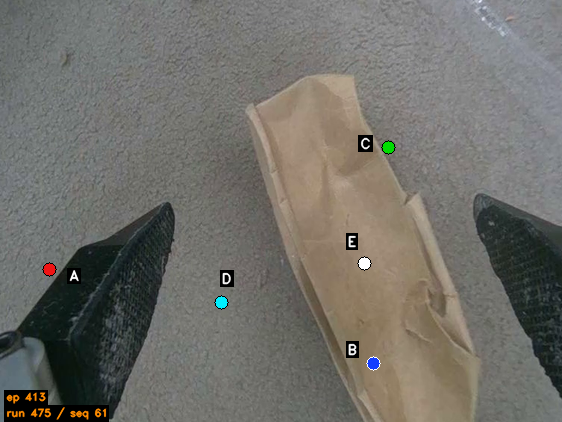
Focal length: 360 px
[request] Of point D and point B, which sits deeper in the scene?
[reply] point D
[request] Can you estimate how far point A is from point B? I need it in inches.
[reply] 7.7 inches
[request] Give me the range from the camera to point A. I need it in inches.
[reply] 8.9 inches
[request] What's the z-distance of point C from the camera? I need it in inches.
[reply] 9.3 inches
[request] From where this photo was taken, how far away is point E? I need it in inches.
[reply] 7.0 inches
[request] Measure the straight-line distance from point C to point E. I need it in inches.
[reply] 3.3 inches
